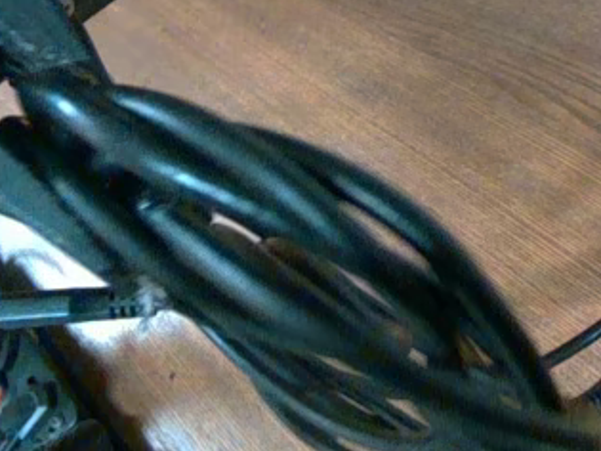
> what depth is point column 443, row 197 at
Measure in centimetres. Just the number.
37
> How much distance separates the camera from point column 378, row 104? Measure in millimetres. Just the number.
424
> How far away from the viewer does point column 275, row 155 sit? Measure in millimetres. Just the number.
83
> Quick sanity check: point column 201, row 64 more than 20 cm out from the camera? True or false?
True.
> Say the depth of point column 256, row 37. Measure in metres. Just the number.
0.50
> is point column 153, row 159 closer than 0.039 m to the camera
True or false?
False.
